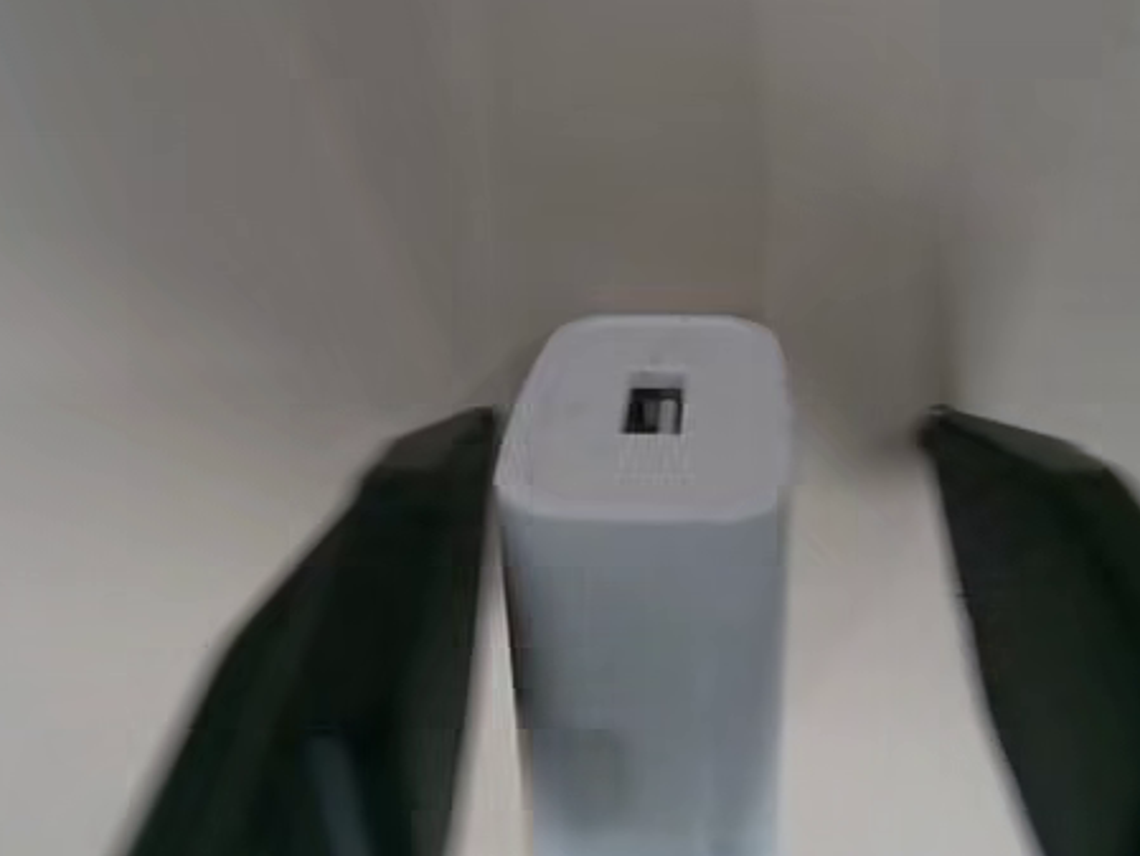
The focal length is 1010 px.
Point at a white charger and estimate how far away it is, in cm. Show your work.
Position in the image: (646, 615)
Edges: (511, 633), (783, 633)
Apparent span = 783 - 511 = 272 px
True span ~ 2.3 cm
Depth = focal length * true span / apparent span = 1010 * 2.3 / 272 = 8.5 cm
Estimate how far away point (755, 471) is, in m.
0.082
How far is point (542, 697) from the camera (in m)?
0.087
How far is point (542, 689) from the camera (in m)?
0.087
